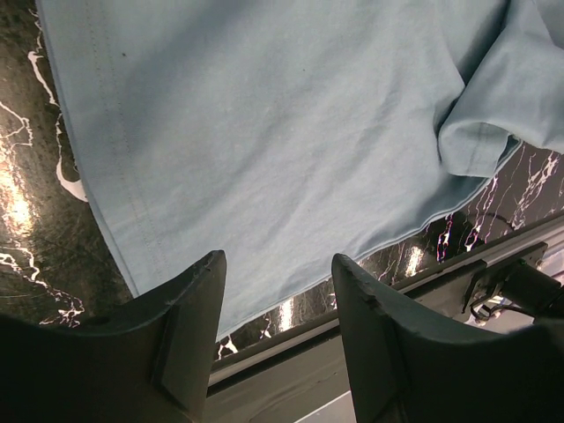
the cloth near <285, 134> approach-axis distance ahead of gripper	0.11 m.
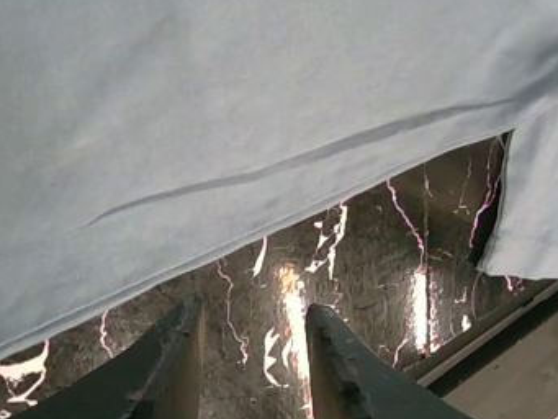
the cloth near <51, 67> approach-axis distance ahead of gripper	0.08 m.
